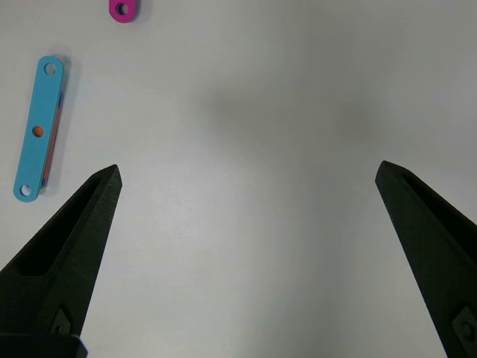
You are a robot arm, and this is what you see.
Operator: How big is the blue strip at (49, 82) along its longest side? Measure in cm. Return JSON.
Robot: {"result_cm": 11.8}
